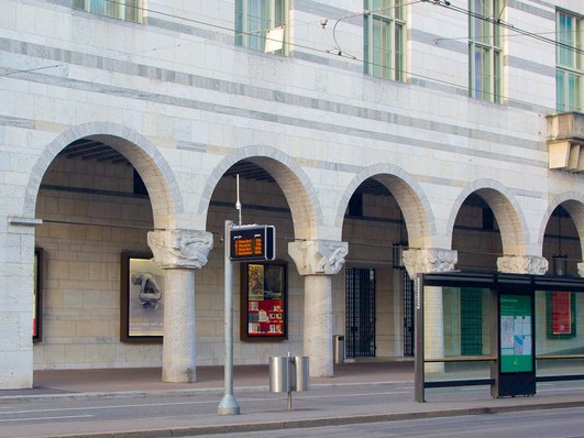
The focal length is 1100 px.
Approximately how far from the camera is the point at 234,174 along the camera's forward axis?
3438 cm

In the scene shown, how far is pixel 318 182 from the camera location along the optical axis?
98.2 feet

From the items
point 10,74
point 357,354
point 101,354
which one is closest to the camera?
point 10,74

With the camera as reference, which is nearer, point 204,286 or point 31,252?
point 31,252

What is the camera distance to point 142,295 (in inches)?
1275

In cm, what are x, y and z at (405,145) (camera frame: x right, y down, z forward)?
(332, -215, 3242)

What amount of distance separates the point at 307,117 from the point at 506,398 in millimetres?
10253

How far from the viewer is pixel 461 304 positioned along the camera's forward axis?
72.1 feet

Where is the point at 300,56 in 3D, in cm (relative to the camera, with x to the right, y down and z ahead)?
(23, -438, 2960)

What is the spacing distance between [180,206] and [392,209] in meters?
15.1

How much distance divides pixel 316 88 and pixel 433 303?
10221 millimetres

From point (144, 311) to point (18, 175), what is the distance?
9625 millimetres

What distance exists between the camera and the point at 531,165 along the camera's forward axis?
36.5 meters

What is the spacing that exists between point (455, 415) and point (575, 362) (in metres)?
5.45

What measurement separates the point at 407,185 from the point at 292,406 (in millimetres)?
13407

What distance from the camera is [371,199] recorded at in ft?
129

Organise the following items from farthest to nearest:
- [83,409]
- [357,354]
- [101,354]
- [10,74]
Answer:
[357,354]
[101,354]
[10,74]
[83,409]

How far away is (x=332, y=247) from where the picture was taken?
3012 centimetres

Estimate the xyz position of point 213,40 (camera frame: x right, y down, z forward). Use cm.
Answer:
(-197, -451, 2760)

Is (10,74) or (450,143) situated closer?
(10,74)

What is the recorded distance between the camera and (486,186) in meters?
34.8

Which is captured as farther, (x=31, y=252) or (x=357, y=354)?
(x=357, y=354)

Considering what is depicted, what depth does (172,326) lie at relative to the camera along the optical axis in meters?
26.6
